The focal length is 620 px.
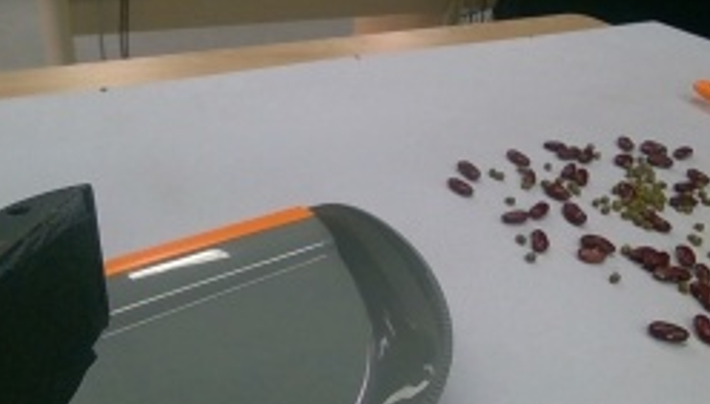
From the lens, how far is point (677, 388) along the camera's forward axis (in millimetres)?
234

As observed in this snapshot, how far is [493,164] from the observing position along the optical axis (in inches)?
14.62

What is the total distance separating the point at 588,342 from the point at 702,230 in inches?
5.03

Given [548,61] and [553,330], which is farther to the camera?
[548,61]

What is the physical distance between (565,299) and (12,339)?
0.804 ft

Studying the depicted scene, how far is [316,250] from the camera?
0.278 metres

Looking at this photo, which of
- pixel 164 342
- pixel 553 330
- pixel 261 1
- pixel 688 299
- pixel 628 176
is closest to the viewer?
pixel 164 342

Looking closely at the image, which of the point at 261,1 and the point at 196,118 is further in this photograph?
the point at 261,1

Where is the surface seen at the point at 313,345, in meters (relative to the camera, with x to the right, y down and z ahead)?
(-0.016, 0.054, 0.234)

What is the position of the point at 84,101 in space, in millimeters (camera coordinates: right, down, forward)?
(-172, -64, 390)

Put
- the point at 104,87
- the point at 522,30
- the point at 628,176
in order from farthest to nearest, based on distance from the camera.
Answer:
1. the point at 522,30
2. the point at 104,87
3. the point at 628,176

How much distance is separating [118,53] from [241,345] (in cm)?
150.3

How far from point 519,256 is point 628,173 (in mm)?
125

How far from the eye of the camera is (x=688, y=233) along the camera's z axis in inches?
12.94

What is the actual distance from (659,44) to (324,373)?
0.565 meters

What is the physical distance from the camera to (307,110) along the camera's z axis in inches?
16.19

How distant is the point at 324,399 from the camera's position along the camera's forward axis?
0.699ft

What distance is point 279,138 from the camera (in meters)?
0.372

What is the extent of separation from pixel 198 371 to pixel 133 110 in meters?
0.222

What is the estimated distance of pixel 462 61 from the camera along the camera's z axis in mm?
528

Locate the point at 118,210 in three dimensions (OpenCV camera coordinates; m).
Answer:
(-0.112, 0.004, 0.293)

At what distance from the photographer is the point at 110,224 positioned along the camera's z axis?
0.928 feet

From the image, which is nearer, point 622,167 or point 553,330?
point 553,330
